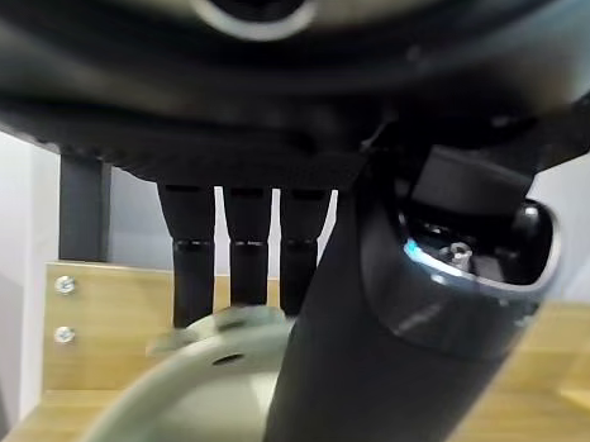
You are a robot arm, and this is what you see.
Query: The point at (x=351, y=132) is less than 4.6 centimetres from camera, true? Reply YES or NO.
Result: NO
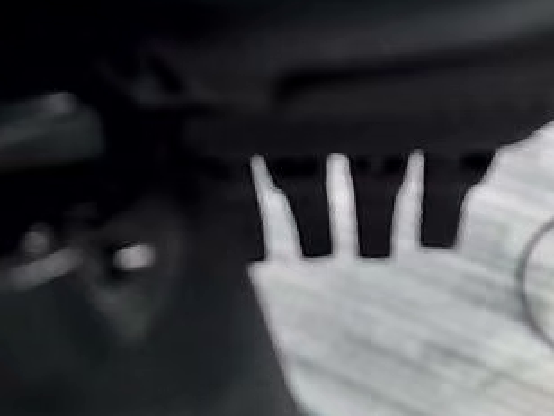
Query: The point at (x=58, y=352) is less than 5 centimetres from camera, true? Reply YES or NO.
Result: NO
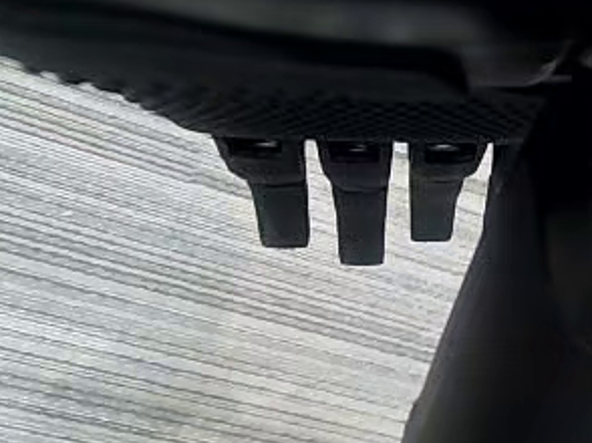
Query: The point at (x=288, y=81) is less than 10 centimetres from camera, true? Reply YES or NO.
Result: YES
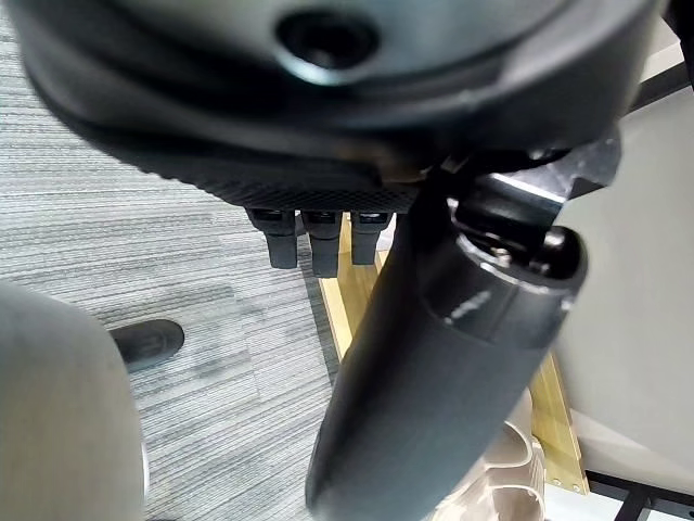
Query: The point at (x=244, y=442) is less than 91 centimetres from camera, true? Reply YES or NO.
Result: YES
